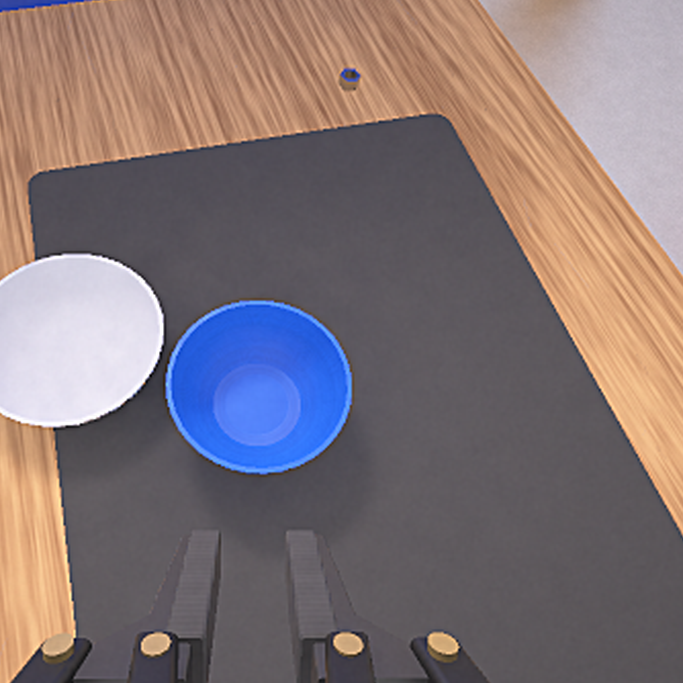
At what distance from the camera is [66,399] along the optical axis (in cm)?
29.7

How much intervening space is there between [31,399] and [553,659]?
1.266ft

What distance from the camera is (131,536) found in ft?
0.89

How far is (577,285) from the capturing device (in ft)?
1.48

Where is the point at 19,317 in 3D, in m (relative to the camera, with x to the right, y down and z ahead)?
(-0.243, -0.017, 0.310)

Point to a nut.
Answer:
[348,80]

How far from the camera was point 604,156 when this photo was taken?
1893 millimetres

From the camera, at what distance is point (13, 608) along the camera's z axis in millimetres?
236

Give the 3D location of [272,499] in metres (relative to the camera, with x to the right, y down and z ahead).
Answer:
(-0.050, 0.112, 0.304)

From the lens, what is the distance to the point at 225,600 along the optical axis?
268 millimetres

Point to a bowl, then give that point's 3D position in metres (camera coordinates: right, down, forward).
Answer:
[258,387], at (-0.065, 0.037, 0.336)

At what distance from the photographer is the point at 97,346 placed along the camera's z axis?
322 mm

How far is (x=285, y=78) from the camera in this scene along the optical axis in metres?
0.51
